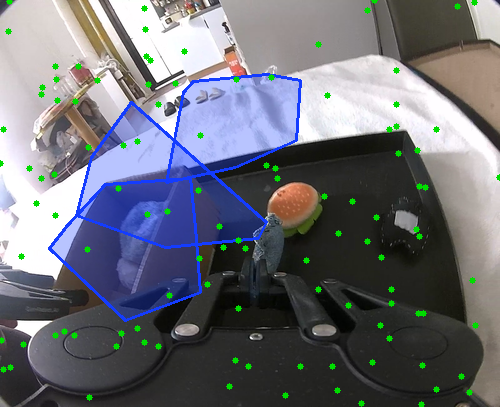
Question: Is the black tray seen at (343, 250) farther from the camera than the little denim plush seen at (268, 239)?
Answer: Yes

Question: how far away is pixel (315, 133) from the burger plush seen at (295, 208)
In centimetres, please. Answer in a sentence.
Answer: As the crow flies, the burger plush seen at (295, 208) to pixel (315, 133) is 16.4 cm.

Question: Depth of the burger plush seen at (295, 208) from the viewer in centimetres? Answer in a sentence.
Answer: The camera sees the burger plush seen at (295, 208) at a depth of 20.7 cm.

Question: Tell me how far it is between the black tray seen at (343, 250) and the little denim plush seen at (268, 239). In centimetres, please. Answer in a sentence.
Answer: The little denim plush seen at (268, 239) lies at a distance from the black tray seen at (343, 250) of about 9.2 cm.

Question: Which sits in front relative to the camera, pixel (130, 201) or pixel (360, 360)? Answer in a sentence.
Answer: Between pixel (130, 201) and pixel (360, 360), the one closer to the camera is pixel (360, 360).

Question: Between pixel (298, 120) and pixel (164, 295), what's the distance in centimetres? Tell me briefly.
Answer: The distance of pixel (298, 120) from pixel (164, 295) is about 34.1 cm.

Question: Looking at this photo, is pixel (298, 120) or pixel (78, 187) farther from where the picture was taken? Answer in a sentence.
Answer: Seen from the camera, of pixel (298, 120) and pixel (78, 187) the further one is pixel (78, 187).

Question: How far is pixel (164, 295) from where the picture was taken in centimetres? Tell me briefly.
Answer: From the lens, pixel (164, 295) is about 7.5 cm away.

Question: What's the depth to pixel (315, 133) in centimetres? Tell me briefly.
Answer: Pixel (315, 133) has a depth from the camera of 31.9 cm.

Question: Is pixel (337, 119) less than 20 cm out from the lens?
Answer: No

